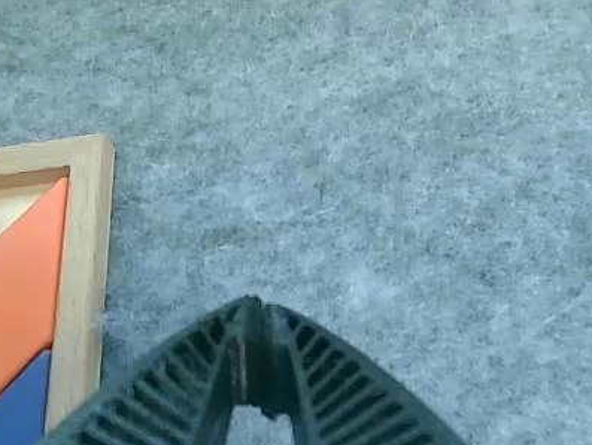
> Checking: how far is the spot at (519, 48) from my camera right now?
about 20 centimetres
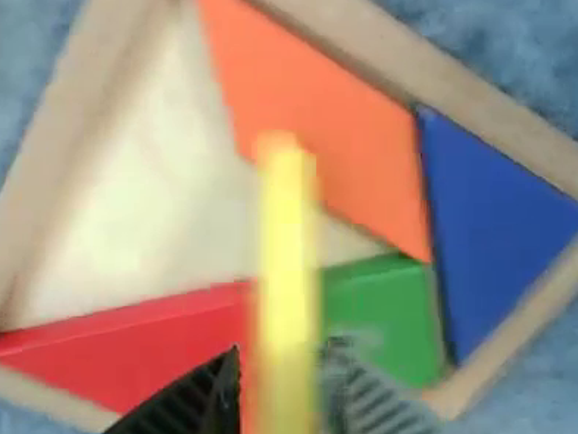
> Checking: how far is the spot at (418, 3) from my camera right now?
about 13 centimetres
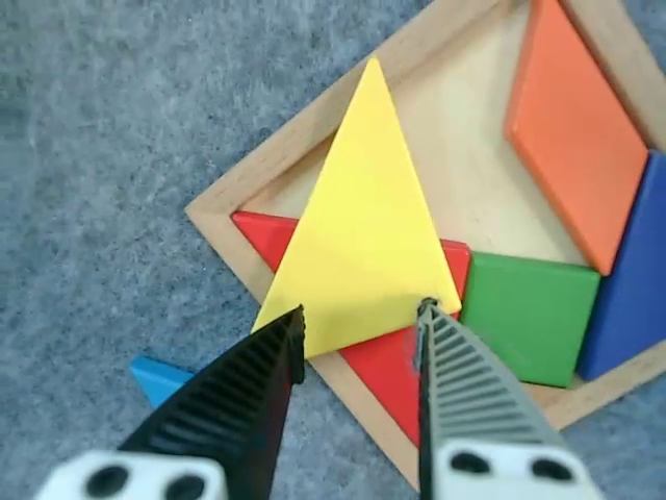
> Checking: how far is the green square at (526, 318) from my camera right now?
about 13 centimetres
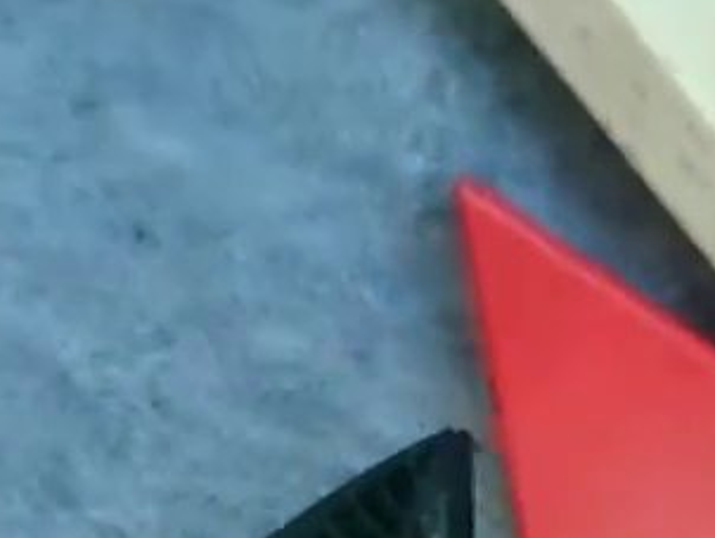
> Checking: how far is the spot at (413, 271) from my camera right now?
about 14 centimetres
